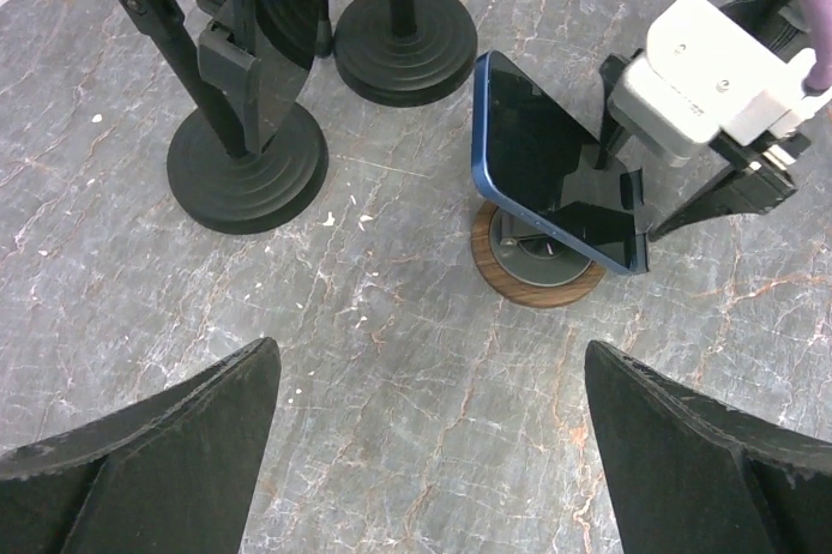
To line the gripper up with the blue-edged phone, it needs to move 4.6 centimetres right.
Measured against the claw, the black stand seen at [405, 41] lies left.
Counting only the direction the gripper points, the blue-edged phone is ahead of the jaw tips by 10.8 centimetres.
